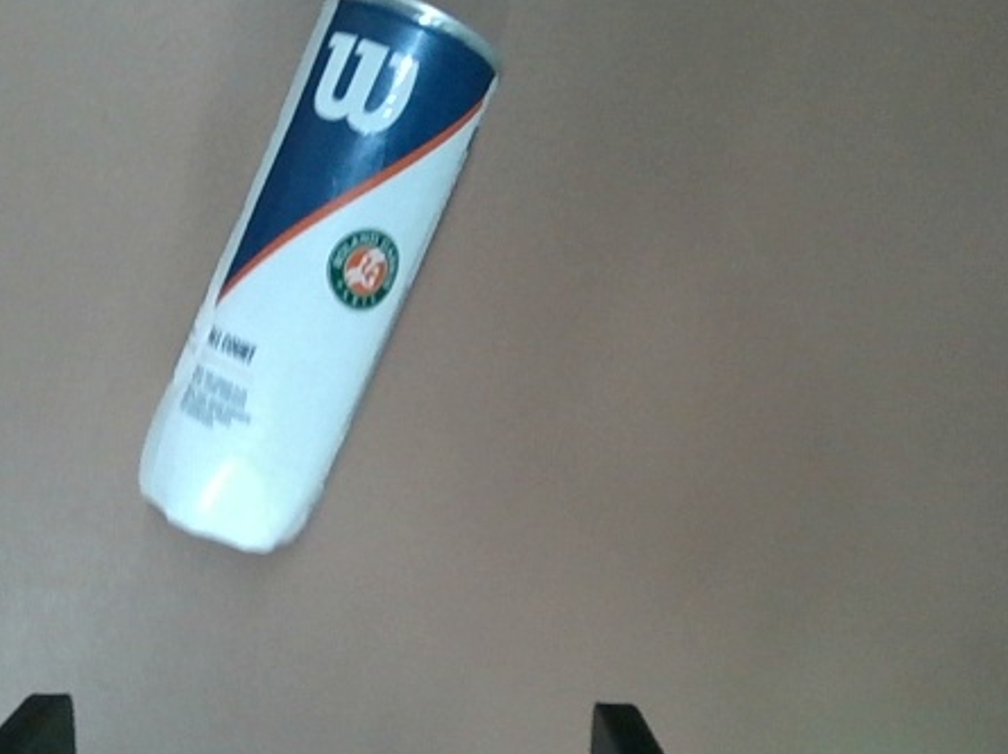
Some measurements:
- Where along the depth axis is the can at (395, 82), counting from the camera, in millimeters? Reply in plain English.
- From the viewpoint of this photo, the can at (395, 82) is 316 mm away.
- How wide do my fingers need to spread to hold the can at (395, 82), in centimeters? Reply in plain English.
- The can at (395, 82) is roughly 7.1 cm across.
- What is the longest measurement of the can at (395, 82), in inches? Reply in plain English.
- The longest measurement of the can at (395, 82) is around 8.4 in.
